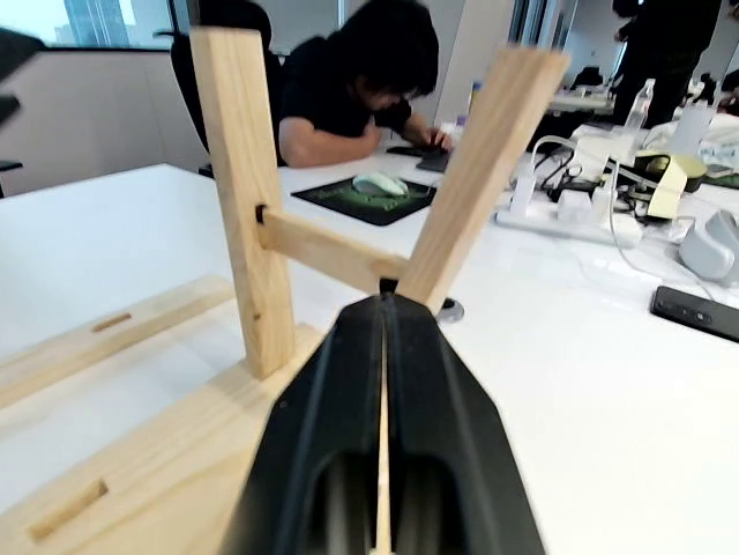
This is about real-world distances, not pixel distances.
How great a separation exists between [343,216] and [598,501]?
20.45 inches

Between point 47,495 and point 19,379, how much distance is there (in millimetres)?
112

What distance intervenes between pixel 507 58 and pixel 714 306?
1.536ft

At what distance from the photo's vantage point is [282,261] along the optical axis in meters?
0.251

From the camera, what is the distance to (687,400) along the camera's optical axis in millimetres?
291

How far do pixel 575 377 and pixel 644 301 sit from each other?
20.3cm

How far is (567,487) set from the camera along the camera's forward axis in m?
0.225

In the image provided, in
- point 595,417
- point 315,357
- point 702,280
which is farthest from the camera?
point 702,280

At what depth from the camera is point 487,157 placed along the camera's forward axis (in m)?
0.128

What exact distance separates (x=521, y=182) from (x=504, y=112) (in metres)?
0.514

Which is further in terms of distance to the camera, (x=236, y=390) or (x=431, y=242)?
(x=236, y=390)

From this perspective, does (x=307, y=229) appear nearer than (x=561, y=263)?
Yes

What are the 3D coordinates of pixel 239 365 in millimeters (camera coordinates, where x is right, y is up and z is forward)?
(-108, -58, 280)

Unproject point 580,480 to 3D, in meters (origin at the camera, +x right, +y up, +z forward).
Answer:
(0.135, -0.122, 0.230)

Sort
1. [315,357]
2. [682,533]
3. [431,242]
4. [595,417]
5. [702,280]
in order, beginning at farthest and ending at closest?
[702,280]
[595,417]
[682,533]
[431,242]
[315,357]

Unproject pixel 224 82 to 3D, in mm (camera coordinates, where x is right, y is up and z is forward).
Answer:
(-85, 118, 197)

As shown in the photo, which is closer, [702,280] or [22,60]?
[22,60]

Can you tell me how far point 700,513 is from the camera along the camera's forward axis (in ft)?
0.696

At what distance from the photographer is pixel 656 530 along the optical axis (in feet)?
0.672

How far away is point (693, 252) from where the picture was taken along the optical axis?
19.58 inches

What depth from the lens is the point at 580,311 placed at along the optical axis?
1.309 ft

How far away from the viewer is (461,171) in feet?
0.443

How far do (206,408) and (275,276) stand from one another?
0.105 m
